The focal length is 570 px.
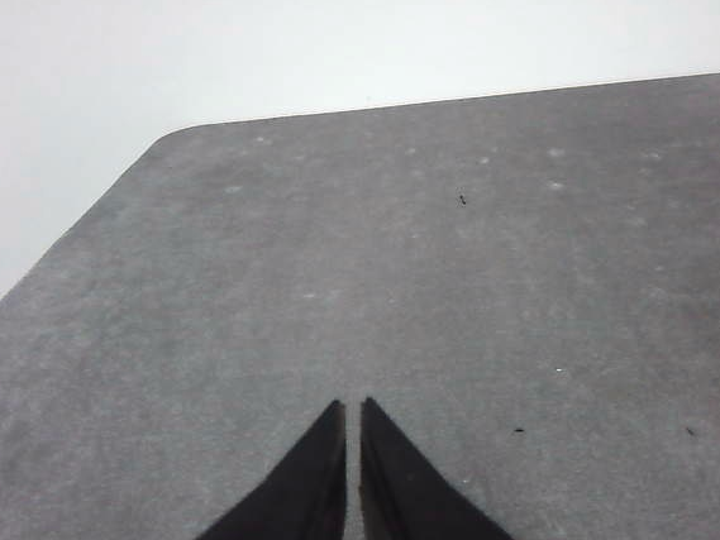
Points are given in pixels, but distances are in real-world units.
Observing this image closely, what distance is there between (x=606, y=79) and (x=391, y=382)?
562mm

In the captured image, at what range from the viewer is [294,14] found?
0.667 meters

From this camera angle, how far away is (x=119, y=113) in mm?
725

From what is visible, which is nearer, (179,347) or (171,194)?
(179,347)

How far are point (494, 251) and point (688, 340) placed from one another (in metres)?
0.135

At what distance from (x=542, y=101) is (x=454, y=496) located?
0.647 meters

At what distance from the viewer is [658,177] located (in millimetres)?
468

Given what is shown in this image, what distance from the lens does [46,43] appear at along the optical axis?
0.685 metres

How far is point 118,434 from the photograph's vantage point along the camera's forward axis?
291mm

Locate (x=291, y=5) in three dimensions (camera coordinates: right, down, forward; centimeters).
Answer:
(-7.8, -30.2, 66.2)

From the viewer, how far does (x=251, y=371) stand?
0.321 meters

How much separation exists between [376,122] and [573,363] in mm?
441

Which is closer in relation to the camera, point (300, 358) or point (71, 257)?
point (300, 358)

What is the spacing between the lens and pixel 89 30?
0.679 m

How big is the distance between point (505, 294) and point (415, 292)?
5.6 cm

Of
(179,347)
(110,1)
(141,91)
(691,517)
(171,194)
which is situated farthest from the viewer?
(141,91)

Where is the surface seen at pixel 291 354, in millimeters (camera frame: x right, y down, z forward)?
(-39, 49, 329)

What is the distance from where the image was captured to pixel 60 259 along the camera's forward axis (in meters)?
0.463

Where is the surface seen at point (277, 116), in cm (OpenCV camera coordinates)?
(-10.4, -19.4, 73.1)

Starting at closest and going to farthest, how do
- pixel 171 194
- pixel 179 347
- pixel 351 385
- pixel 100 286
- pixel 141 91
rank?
pixel 351 385 < pixel 179 347 < pixel 100 286 < pixel 171 194 < pixel 141 91

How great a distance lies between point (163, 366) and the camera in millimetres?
333

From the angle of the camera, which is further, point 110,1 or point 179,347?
point 110,1
